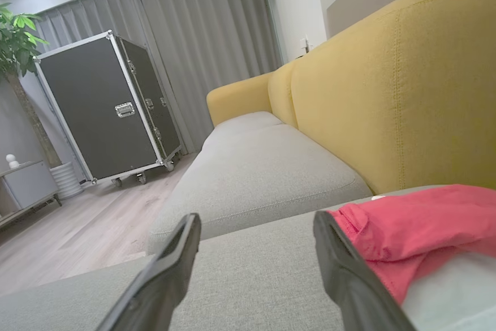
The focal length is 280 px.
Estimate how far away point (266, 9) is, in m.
3.22
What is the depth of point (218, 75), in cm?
342.5
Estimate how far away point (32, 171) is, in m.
2.52
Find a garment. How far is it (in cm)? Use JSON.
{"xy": [461, 239], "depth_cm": 19.4}
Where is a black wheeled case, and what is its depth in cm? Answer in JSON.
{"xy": [111, 108], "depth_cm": 244.5}
